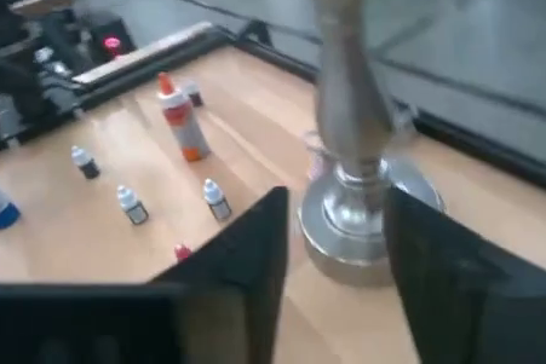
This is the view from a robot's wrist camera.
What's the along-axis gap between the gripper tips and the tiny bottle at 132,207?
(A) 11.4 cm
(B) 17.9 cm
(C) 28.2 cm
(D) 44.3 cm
C
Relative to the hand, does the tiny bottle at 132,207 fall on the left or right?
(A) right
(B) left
B
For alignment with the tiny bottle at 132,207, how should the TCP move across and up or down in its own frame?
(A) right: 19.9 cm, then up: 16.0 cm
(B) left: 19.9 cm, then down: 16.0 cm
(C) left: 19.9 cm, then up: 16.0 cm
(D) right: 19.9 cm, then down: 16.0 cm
B
